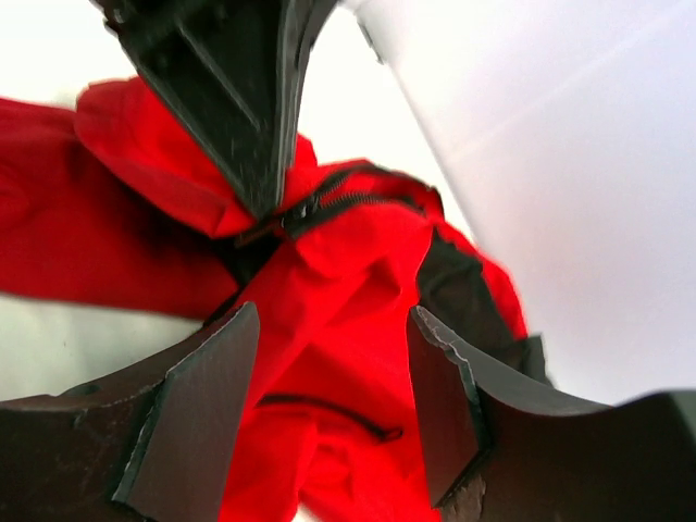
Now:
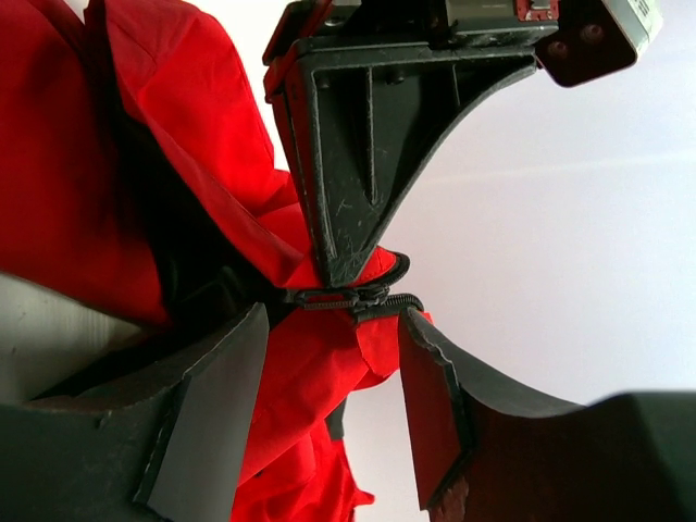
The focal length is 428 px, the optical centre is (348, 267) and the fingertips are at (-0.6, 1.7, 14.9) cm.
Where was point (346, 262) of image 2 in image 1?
[258, 190]
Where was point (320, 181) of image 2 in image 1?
[198, 138]
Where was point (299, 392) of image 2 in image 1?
[275, 316]
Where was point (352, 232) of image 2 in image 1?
[252, 164]
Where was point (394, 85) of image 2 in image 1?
[226, 25]
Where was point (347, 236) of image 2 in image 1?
[249, 170]
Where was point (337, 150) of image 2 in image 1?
[208, 104]
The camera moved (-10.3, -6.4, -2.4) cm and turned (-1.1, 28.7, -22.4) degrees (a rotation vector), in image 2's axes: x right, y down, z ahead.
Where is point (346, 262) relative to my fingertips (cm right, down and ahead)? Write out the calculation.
Match in image 1: (258, 190)
Lens distortion: small
Without the rotation = (258, 190) rotated by (1.1, -28.7, 22.4) degrees = (42, 75)
Parallax in x = 42 - 346 = -304 px
Pixels from centre = 42 - 348 = -306 px
Depth = (focal length * move right - pixels from centre * move ahead) / parallax = (428 * (-10.3) - (-306) * (-2.4)) / (-304) = (-4408.4 - 734.4) / (-304) = -5142.8 / (-304) = 16.9 cm
Right of the camera = (x - centre x) * depth / focal length = (346 - 348) * 16.9 / 428 = -0.1 cm
Down from the camera = (y - centre y) * depth / focal length = (262 - 267) * 16.9 / 428 = -0.2 cm
Offset = (right, down, depth) - fingertips = (-0.1, -0.2, 16.9) - (-0.6, 1.7, 14.9) = (0.5, -1.9, 2.0) cm
Would closing now pinch that exact spot? no
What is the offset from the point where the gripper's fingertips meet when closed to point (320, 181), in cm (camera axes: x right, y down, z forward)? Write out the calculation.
Match in image 1: (198, 138)
Lens distortion: small
Without the rotation = (198, 138) rotated by (1.1, -28.7, 22.4) degrees = (-21, -34)
Parallax in x = -21 - 320 = -341 px
Pixels from centre = -21 - 348 = -369 px
Depth = (focal length * move right - pixels from centre * move ahead) / parallax = (428 * (-10.3) - (-369) * (-2.4)) / (-341) = (-4408.4 - 885.6) / (-341) = -5294 / (-341) = 15.5 cm
Right of the camera = (x - centre x) * depth / focal length = (320 - 348) * 15.5 / 428 = -1.0 cm
Down from the camera = (y - centre y) * depth / focal length = (181 - 267) * 15.5 / 428 = -3.1 cm
Offset = (right, down, depth) - fingertips = (-1.0, -3.1, 15.5) - (-0.6, 1.7, 14.9) = (-0.4, -4.8, 0.6) cm
Would closing now pinch that exact spot? no
